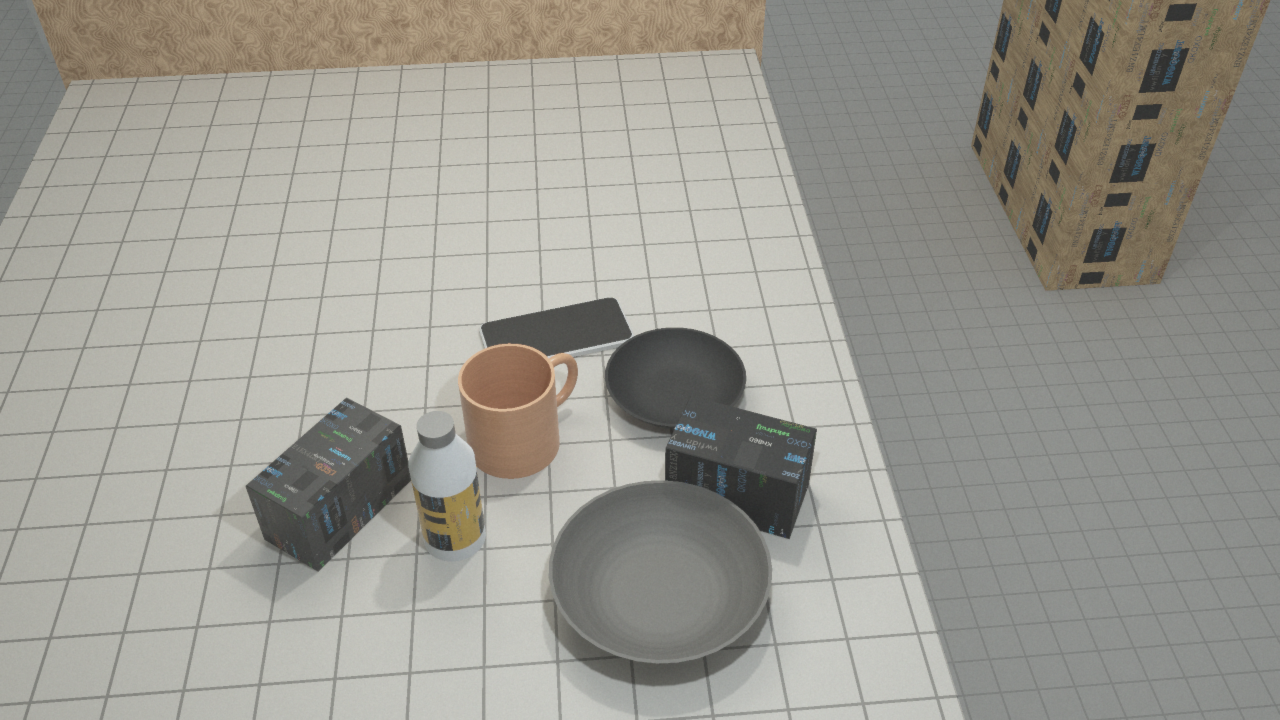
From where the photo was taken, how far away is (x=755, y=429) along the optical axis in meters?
1.05

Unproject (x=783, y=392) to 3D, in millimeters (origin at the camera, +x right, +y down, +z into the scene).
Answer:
(143, 32, 1192)

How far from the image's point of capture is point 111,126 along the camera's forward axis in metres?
1.55

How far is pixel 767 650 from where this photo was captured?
977 millimetres

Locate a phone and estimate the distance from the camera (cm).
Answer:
[563,328], 124.9 cm

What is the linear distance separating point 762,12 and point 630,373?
0.69 meters

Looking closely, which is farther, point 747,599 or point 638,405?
point 638,405

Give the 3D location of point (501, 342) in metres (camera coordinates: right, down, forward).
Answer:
(-0.143, -0.018, 1.234)

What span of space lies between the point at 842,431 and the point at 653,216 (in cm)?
38.9

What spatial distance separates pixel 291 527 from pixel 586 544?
0.819 ft

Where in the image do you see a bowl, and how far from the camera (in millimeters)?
(660,571), 1030 millimeters

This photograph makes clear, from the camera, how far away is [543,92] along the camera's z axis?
1.60 m

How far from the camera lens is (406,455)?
1.09 metres

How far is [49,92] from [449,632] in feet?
8.77

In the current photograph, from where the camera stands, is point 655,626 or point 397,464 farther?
point 397,464

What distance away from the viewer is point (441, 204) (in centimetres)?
142.1

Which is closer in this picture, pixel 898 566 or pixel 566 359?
pixel 898 566

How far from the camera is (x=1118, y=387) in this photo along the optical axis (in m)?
2.30

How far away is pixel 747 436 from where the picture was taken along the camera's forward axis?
1.04 metres
